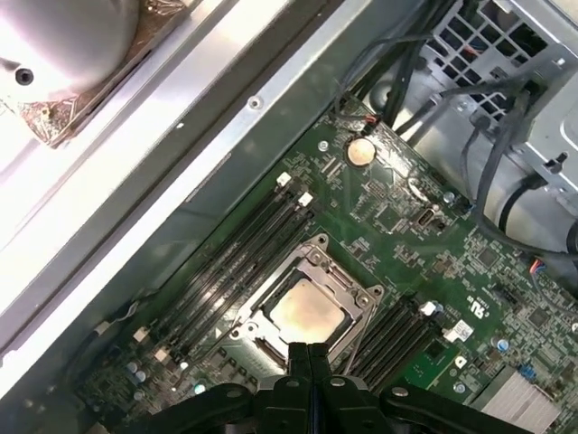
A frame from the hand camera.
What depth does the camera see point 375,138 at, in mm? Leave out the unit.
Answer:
267
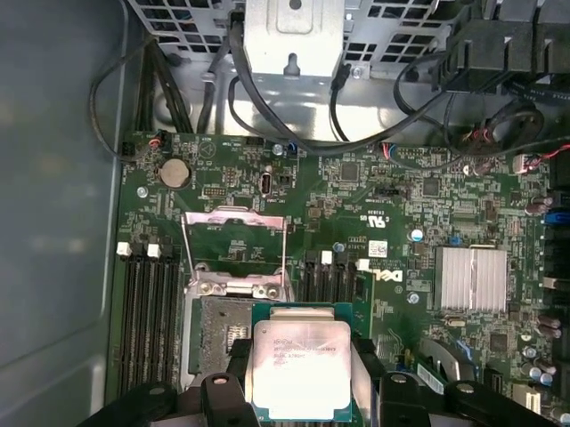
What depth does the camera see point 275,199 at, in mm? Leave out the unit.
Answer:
250
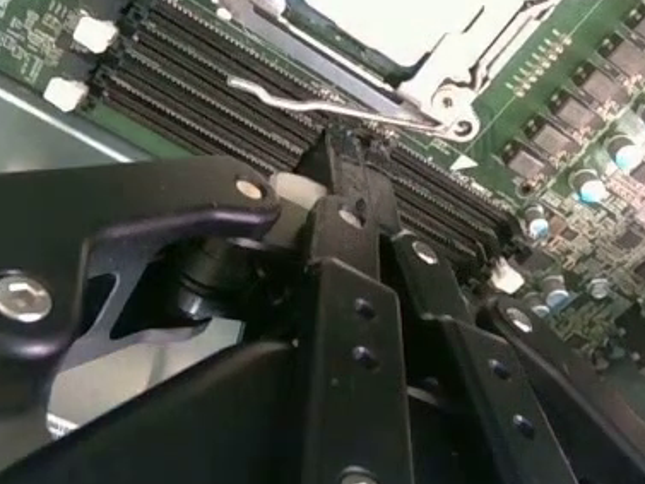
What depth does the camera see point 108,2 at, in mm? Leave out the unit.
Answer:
168
